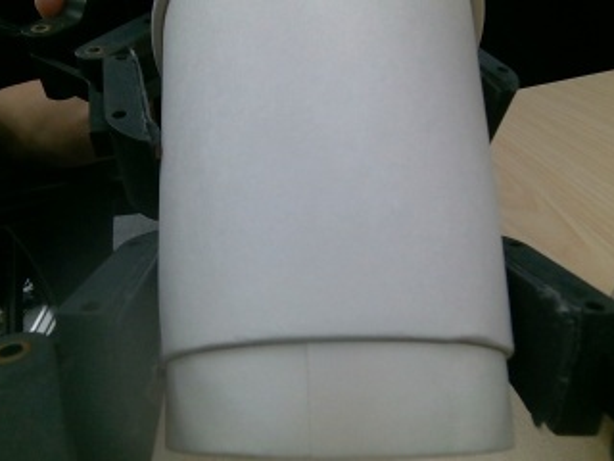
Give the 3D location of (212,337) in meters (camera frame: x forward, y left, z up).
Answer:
(0.059, 0.014, -0.015)

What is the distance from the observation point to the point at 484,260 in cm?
6.8

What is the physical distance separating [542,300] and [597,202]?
0.913 feet

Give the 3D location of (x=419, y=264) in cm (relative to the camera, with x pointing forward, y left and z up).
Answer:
(6.1, -1.6, -0.5)

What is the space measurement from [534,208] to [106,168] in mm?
348

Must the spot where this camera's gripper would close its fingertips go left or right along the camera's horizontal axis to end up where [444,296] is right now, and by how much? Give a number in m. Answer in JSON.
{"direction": "right", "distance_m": 0.017}

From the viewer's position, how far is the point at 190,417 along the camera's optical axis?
0.197 feet

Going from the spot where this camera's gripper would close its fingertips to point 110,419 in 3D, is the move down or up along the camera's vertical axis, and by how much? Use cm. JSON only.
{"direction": "down", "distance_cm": 2.2}

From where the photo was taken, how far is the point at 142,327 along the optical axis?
0.225 ft

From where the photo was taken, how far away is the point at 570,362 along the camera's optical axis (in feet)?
0.22

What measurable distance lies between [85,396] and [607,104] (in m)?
0.51

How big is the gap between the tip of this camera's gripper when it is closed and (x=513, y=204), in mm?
249

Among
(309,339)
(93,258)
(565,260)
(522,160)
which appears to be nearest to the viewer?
(309,339)

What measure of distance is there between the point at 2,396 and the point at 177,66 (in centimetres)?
5.7

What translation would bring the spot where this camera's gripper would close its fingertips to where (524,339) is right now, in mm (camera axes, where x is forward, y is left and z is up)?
(-36, -37, -13)

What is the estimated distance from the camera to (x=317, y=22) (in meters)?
0.06

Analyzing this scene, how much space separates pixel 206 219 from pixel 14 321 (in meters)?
1.26

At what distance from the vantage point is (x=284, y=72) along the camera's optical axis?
6.3 centimetres

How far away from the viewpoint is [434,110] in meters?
0.07

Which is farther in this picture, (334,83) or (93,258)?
(93,258)

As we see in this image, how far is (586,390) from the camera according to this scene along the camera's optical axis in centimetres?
6.8

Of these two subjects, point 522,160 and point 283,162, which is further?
point 522,160

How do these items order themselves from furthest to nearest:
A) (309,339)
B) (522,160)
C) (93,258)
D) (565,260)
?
(93,258)
(522,160)
(565,260)
(309,339)

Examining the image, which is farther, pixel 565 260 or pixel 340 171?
pixel 565 260

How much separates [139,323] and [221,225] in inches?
0.89

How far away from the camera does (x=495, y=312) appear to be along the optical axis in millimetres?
67

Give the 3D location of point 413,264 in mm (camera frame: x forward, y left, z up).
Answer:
(61, -15, -5)
